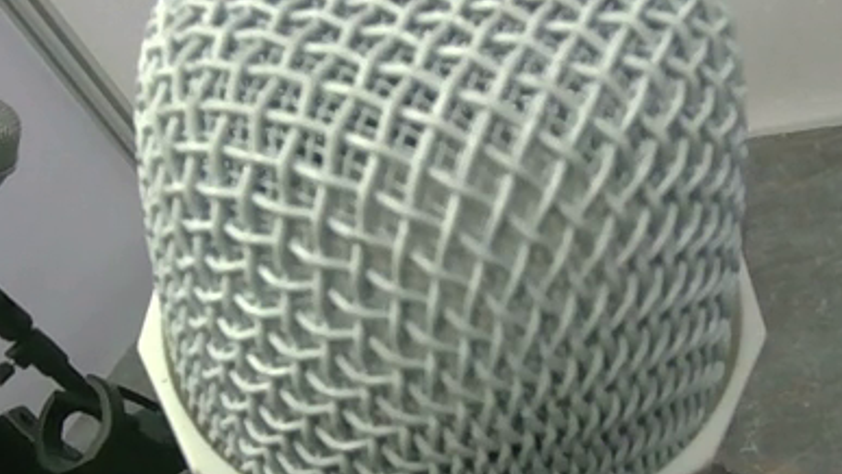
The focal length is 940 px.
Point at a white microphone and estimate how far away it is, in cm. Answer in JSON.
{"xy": [449, 338], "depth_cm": 6.4}
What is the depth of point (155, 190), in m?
0.070
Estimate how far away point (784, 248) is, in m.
0.602
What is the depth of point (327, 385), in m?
0.066
